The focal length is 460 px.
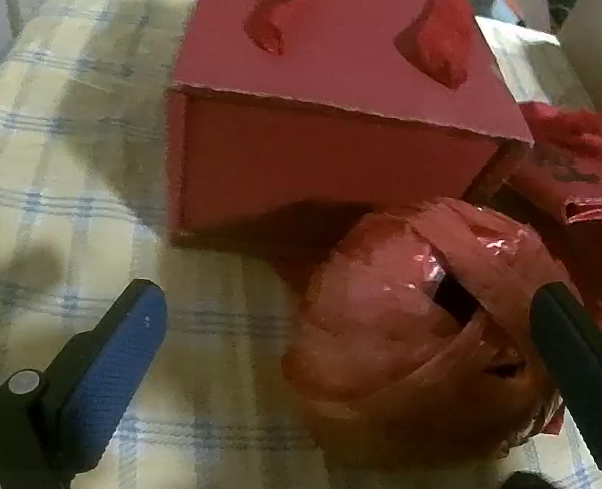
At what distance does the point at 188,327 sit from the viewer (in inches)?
7.14

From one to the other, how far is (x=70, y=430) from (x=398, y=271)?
0.310ft

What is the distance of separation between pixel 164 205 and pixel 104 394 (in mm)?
132

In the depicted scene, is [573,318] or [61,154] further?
[61,154]

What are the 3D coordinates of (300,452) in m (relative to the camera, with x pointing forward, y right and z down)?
(0.168, -0.002, 0.082)

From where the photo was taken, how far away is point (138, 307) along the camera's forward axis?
3.93 inches

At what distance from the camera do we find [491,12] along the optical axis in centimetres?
67.2

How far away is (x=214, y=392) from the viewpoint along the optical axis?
171mm

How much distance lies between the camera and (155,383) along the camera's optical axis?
16.8 centimetres

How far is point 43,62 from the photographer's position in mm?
223

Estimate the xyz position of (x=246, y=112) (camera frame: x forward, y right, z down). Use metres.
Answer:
(0.120, -0.015, -0.035)

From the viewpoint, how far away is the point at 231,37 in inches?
4.95

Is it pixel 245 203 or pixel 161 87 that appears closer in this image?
pixel 245 203

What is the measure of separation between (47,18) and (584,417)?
324 millimetres

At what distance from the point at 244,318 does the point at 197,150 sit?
81 millimetres

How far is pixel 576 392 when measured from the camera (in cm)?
8.0

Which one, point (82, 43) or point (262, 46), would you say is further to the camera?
point (82, 43)

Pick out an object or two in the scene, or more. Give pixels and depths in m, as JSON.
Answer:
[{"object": "red ribbon ball", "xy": [411, 341], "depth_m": 0.128}, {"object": "checked worktop", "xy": [52, 124], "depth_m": 0.207}, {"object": "red gift box", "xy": [336, 94], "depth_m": 0.123}]
